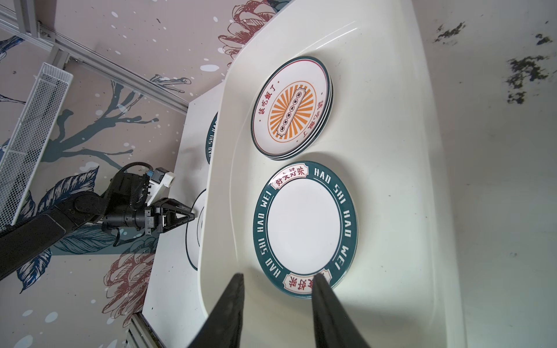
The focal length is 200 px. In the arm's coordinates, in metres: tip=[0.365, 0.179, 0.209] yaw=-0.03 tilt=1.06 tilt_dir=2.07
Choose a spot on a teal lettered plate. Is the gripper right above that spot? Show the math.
Teal lettered plate: pixel (304, 216)
Spot straight below the gripper: (384, 266)
Error right in the picture ≈ -0.097 m
Error up in the picture ≈ 0.063 m
Picture right, in the arm's axes = (cos(yaw), sin(yaw)) = (cos(-0.03), sin(-0.03)) = (1.000, -0.030)
Picture up, in the arm's axes = (-sin(yaw), cos(yaw)) = (0.030, 1.000)
Move = error right × picture right + error up × picture up = -0.097 × (1.000, -0.030) + 0.063 × (0.030, 1.000) = (-0.095, 0.066) m
New position = tip + move = (0.365, 0.179) + (-0.095, 0.066) = (0.270, 0.245) m
Distance to move = √((-0.095)² + 0.066²) = 0.116 m
Lined up (within 0.02 m)? 0.116 ≥ 0.02, so no
